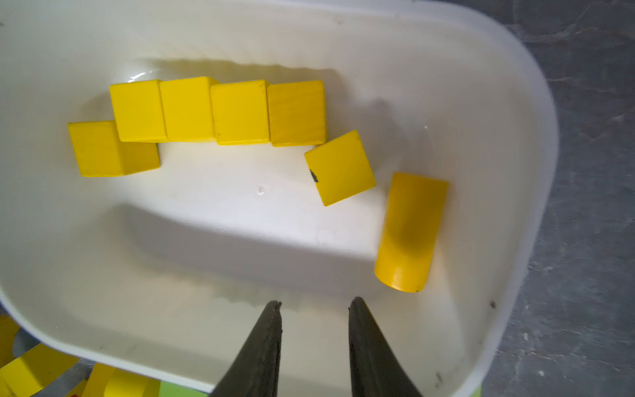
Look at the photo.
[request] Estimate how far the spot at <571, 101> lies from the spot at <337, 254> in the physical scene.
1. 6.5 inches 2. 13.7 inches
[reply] 1
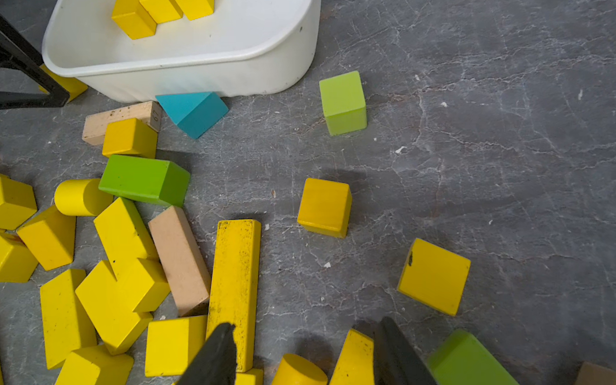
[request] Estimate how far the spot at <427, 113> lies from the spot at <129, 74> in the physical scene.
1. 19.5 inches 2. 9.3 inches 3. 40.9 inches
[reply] 2
